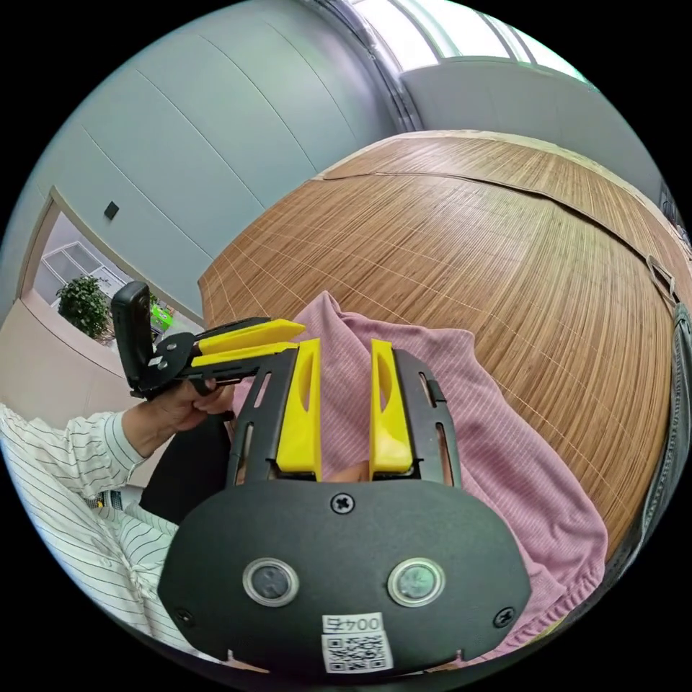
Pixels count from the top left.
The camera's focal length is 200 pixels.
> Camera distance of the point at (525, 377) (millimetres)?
173 mm or so.
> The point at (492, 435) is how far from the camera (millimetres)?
The point at (492, 435) sits about 146 mm away.
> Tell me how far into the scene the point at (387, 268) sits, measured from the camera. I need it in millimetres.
I'd estimate 327 mm.
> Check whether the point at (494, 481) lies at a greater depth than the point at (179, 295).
no
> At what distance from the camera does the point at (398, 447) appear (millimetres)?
Close to 65 mm.
